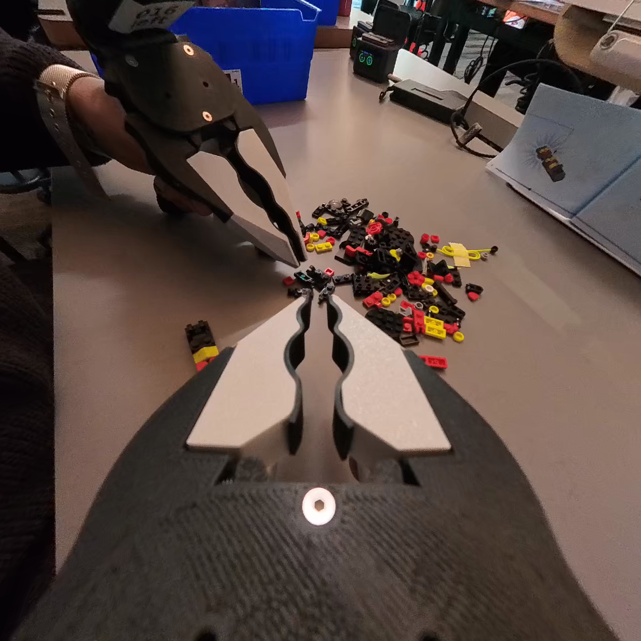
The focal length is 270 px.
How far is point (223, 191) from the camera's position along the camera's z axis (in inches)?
7.14

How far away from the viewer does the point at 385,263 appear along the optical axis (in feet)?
0.797

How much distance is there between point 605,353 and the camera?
0.745ft

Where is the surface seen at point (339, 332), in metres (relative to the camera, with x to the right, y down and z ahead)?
(0.007, 0.004, 0.103)

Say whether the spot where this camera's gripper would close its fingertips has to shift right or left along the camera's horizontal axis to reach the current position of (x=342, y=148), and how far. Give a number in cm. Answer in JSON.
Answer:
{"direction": "right", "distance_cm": 3.1}

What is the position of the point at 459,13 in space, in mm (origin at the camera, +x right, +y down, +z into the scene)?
(794, -1753, 1536)

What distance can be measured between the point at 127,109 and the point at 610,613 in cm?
38.3

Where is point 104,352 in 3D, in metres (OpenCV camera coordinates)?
(-0.149, 0.022, 0.185)

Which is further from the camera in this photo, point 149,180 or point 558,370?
point 149,180

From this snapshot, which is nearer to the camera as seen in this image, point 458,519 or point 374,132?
point 458,519

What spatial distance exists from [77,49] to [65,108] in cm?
51.1

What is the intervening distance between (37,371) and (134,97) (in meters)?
0.163

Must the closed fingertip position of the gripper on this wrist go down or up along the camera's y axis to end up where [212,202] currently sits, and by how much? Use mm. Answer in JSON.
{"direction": "up", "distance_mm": 62}

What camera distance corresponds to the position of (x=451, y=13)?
61.81 inches

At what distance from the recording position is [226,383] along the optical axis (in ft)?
0.265

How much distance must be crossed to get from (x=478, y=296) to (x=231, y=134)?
24.1 cm

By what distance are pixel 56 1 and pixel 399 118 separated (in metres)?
0.689

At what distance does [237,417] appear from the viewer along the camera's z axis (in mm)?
71

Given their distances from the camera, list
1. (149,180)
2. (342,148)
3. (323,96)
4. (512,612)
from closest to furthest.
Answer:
(512,612) < (149,180) < (342,148) < (323,96)

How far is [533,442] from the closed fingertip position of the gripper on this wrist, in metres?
0.175

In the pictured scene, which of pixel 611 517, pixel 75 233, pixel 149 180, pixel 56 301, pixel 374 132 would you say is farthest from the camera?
pixel 374 132

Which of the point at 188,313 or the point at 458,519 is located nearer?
the point at 458,519

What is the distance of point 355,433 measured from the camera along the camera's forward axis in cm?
7.0

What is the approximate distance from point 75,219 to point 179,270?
121 millimetres

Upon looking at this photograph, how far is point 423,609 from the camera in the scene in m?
0.039

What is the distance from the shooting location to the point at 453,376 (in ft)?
0.663

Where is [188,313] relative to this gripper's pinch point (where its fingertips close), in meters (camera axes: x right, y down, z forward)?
(-0.103, 0.009, 0.056)
